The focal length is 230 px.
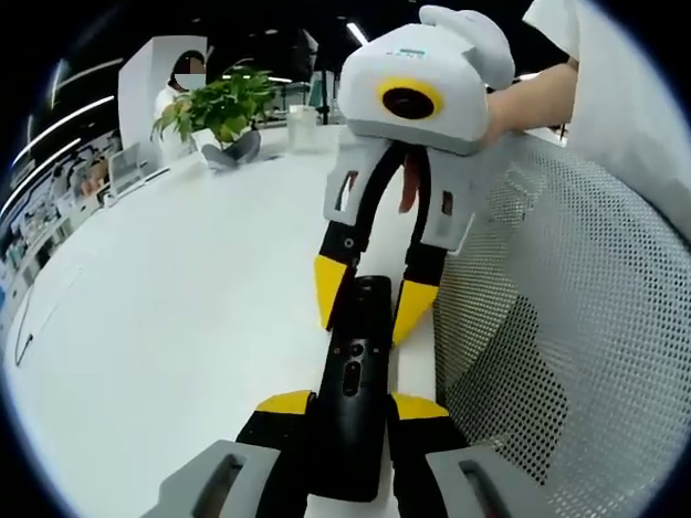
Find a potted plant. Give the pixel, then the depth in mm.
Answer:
(216,108), 462 mm

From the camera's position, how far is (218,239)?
260mm

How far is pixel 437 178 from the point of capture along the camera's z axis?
117 millimetres

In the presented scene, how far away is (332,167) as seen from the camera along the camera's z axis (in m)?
0.488

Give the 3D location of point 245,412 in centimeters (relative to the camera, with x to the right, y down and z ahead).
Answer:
(-6.1, 9.0, 10.9)

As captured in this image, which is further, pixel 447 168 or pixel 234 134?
pixel 234 134

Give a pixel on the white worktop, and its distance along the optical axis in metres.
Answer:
(177,313), 0.167 metres

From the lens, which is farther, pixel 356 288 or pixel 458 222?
pixel 356 288

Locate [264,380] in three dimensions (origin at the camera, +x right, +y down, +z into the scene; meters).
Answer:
(-0.052, 0.076, 0.128)

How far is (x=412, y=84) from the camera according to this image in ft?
0.221

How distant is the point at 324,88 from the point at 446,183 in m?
1.816

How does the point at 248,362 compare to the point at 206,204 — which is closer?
the point at 248,362

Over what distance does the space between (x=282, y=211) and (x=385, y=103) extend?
0.252m

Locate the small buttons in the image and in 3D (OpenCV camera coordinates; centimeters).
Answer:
(349,373), at (0.2, 5.8, 10.7)

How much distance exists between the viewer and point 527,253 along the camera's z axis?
139mm

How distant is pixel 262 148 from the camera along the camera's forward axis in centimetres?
73.9

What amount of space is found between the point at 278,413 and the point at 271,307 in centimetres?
10.8

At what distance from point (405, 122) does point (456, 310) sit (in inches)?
6.01

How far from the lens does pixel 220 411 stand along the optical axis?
0.350 feet

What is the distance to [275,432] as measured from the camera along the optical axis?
6.3 cm
